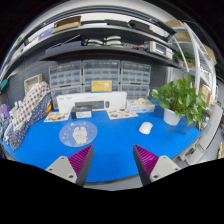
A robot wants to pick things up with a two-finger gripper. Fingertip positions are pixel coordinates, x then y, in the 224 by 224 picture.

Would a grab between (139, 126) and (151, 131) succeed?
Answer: Yes

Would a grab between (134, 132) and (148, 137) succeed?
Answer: No

